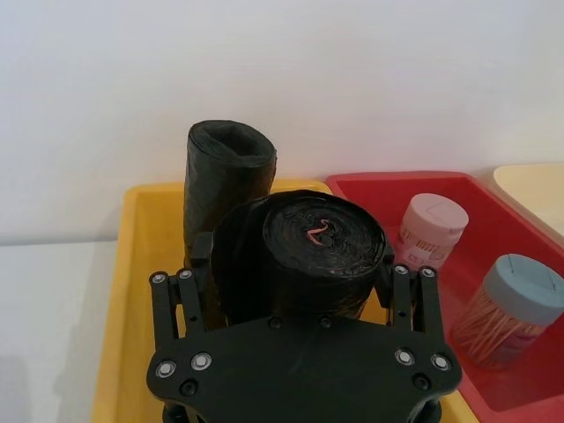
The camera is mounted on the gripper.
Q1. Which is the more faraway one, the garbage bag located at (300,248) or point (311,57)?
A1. point (311,57)

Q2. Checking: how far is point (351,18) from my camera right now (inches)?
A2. roughly 10.8 in

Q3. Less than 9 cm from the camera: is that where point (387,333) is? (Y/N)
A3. N

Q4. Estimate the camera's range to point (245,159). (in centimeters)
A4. roughly 18.4 cm

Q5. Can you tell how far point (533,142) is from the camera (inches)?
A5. roughly 16.4 in

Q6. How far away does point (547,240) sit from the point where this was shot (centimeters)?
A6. roughly 33.8 cm

